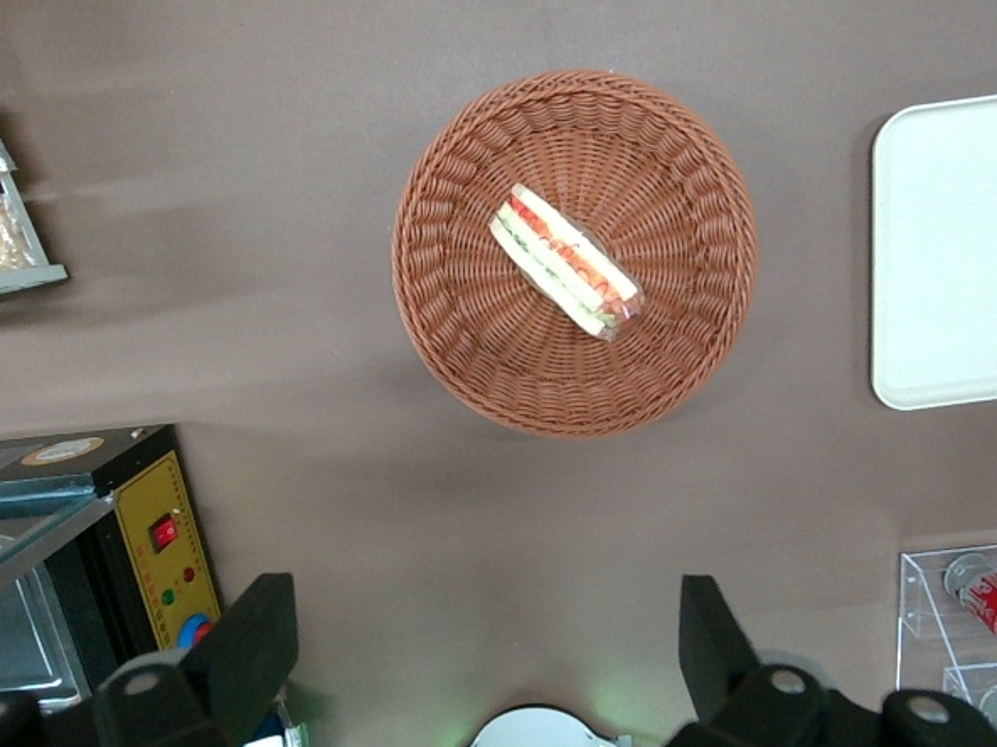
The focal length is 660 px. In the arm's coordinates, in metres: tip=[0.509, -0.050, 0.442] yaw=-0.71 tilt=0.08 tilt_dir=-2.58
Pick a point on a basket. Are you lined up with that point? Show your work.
Basket: at (598, 143)
Going straight down, the gripper lands at: (536, 318)
Offset right in the picture: about 0.053 m
Offset up in the picture: about 0.146 m
Picture right, in the arm's axes = (cos(yaw), sin(yaw)) = (cos(-0.71), sin(-0.71)) = (0.758, -0.652)
Picture up, in the arm's axes = (-sin(yaw), cos(yaw)) = (0.652, 0.758)
Move = offset right * picture right + offset up * picture up = 0.053 * (0.758, -0.652) + 0.146 * (0.652, 0.758) = (0.135, 0.076) m
New position = tip + move = (0.509, -0.050) + (0.135, 0.076) = (0.644, 0.026) m
Distance to move = sqrt(0.135^2 + 0.076^2) = 0.155 m
Lined up (within 0.02 m)? 0.155 >= 0.02, so no
